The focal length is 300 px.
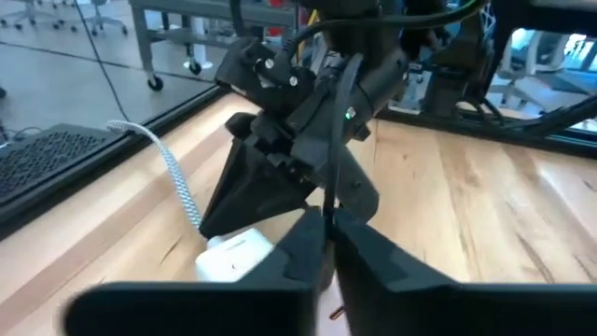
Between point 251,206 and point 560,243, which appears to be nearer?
point 251,206

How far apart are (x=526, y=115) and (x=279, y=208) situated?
1.659 ft

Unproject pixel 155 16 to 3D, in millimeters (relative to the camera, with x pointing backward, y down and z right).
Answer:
(-2428, -1255, -1179)

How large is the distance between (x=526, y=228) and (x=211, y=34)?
286.2 centimetres

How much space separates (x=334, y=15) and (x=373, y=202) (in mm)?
116

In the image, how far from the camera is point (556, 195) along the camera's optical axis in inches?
13.94

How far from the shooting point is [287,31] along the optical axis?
1.910 meters

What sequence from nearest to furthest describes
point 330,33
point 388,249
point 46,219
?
1. point 388,249
2. point 330,33
3. point 46,219

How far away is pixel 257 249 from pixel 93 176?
22.5cm

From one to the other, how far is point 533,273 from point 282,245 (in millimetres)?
277

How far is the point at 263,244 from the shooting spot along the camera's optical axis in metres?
0.192

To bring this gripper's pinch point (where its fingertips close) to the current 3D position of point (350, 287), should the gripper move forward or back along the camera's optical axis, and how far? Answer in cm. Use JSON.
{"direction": "back", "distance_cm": 2.9}

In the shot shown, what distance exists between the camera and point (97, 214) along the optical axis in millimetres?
269

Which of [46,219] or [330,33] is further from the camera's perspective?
[46,219]

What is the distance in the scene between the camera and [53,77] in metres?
2.409

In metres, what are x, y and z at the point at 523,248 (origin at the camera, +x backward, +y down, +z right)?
(-0.276, 0.071, 0.206)

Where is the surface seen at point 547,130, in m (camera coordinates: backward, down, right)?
(-0.448, -0.062, 0.369)

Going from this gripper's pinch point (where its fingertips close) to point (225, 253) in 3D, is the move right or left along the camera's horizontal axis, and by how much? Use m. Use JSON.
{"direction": "left", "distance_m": 0.056}

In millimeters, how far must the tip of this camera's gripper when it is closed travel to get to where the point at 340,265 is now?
21

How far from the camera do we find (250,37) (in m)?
0.181

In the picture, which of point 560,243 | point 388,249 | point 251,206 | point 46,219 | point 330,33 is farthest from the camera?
point 560,243

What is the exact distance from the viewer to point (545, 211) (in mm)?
326

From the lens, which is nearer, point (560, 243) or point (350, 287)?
point (350, 287)

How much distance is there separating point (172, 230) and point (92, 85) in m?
2.669

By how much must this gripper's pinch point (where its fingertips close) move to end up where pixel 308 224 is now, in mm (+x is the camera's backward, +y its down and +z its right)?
(21, -3, -8)

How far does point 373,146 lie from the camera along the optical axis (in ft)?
1.376

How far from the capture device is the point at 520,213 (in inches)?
12.62
